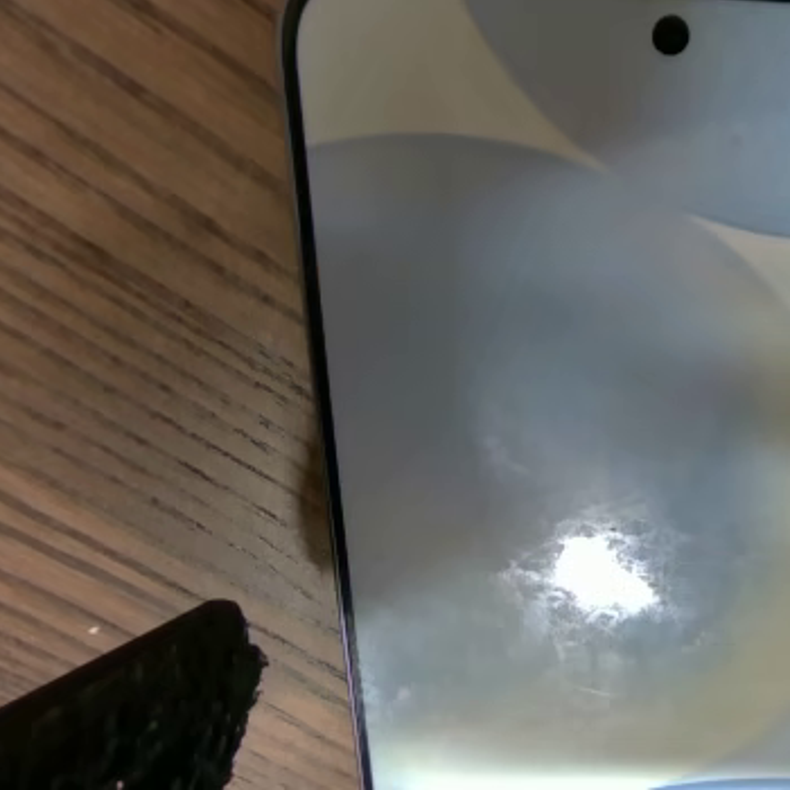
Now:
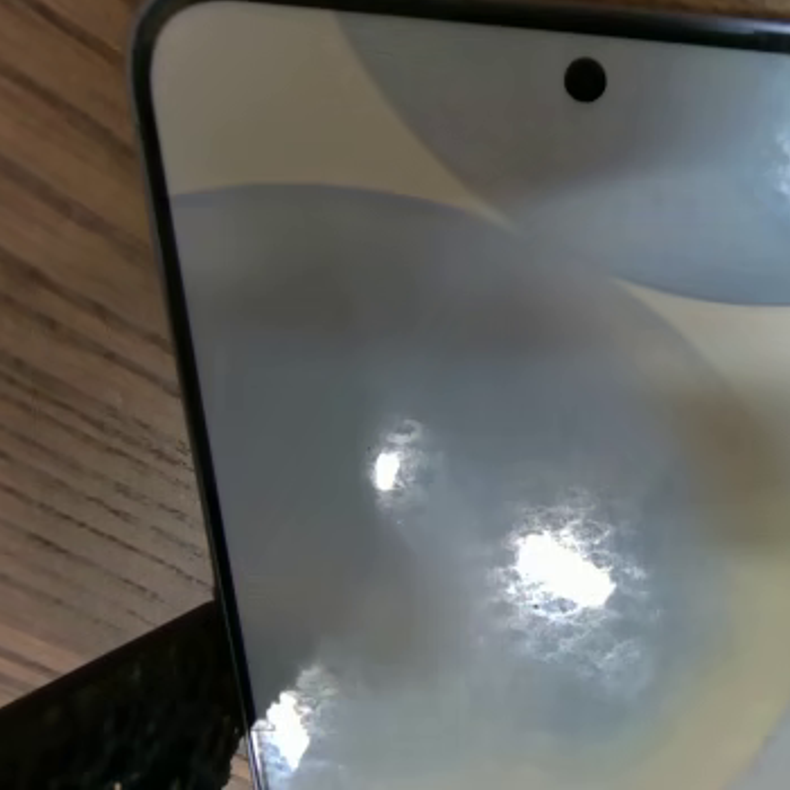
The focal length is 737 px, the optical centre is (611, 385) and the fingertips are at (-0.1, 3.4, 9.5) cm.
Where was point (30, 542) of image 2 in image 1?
[180, 469]
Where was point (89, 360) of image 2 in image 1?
[247, 302]
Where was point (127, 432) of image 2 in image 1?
[274, 369]
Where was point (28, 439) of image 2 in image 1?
[187, 373]
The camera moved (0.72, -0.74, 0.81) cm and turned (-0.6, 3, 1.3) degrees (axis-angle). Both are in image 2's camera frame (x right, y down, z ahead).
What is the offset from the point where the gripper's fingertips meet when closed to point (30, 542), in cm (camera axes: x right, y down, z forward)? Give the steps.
Match in image 1: (180, 469)
Lens distortion: small
Without the rotation = (180, 469) rotated by (0.6, -3, -1.3) degrees = (129, 474)
Disparity in x = 129 − 30 = 99 px
Pixels from centre = 129 − 611 = -482 px
Depth = (focal length × move right − pixels from centre × move ahead) ÷ disparity = (737 × 0.72 − (-482) × 0.81) ÷ 99 = (530.64 − (-390.42)) ÷ 99 = 921.06 ÷ 99 = 9.3 cm
Right of the camera = (x − centre x) × depth ÷ focal length = (30 − 611) × 9.3 ÷ 737 = -7.3 cm
Down from the camera = (y − centre y) × depth ÷ focal length = (542 − 385) × 9.3 ÷ 737 = 2.0 cm
Offset = (right, down, depth) − fingertips = (-7.3, 2.0, 9.3) − (-0.1, 3.4, 9.5) = (-7.2, -1.4, -0.2) cm
If I closed now, would that point be between the fingertips? no
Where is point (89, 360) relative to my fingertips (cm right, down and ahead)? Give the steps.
Match in image 1: (247, 302)
Lens distortion: small
Without the rotation = (247, 302) rotated by (0.6, -3, -1.3) degrees = (195, 301)
Disparity in x = 195 − 89 = 106 px
Pixels from centre = 195 − 611 = -416 px
Depth = (focal length × move right − pixels from centre × move ahead) ÷ disparity = (737 × 0.72 − (-416) × 0.81) ÷ 106 = (530.64 − (-336.96)) ÷ 106 = 867.6 ÷ 106 = 8.2 cm
Right of the camera = (x − centre x) × depth ÷ focal length = (89 − 611) × 8.2 ÷ 737 = -5.8 cm
Down from the camera = (y − centre y) × depth ÷ focal length = (360 − 385) × 8.2 ÷ 737 = -0.3 cm
Offset = (right, down, depth) − fingertips = (-5.8, -0.3, 8.2) − (-0.1, 3.4, 9.5) = (-5.7, -3.7, -1.3) cm
If I closed now, would that point be between the fingertips? no
